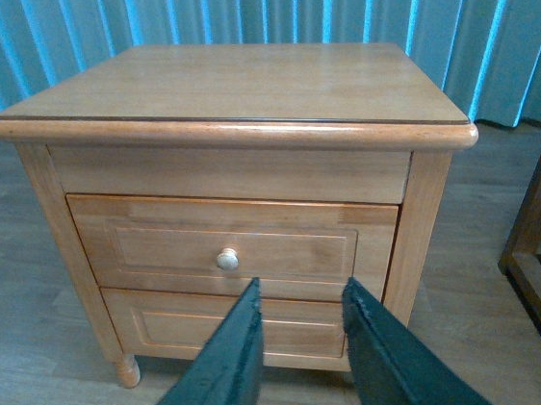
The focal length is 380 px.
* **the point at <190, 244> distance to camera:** 0.451m.
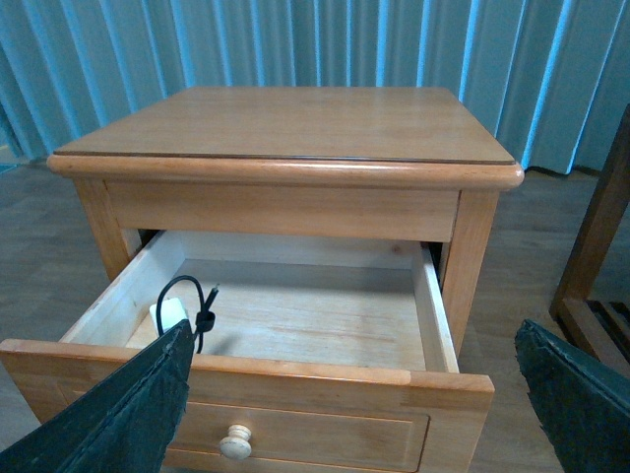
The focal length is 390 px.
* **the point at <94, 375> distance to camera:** 0.300m.
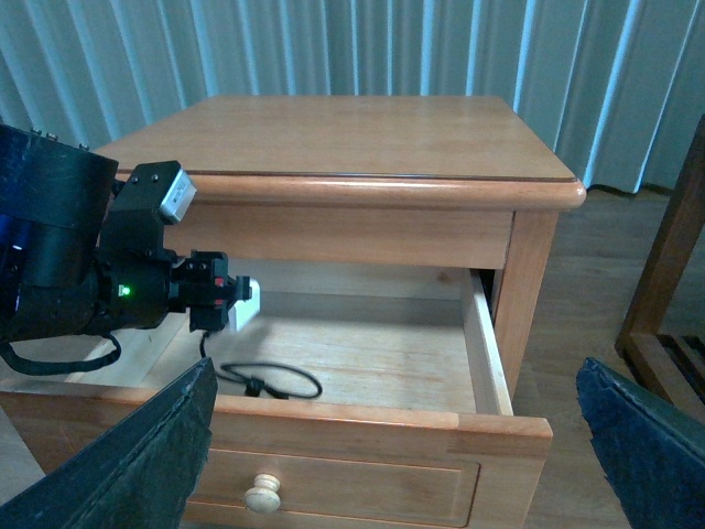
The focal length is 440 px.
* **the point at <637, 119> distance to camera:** 1.399m.
